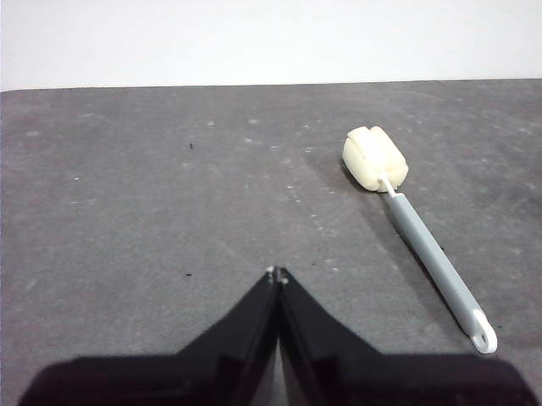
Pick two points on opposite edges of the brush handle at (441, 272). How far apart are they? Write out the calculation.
Real size ≈ 1.7 cm
Endpoints: (433, 278), (452, 265)
Size in pixels = √((452 − 433)² + (278 − 265)²) = 23 px
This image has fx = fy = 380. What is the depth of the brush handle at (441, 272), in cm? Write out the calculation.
Distance = focal length × real size ÷ size in pixels = 380 × 1.7 ÷ 23 = 28.1 cm
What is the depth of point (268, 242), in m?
0.339
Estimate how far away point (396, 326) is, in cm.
26.4
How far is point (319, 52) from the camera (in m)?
0.737
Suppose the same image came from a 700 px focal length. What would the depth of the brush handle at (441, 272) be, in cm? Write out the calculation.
Distance = focal length × real size ÷ size in pixels = 700 × 1.7 ÷ 23 = 51.7 cm
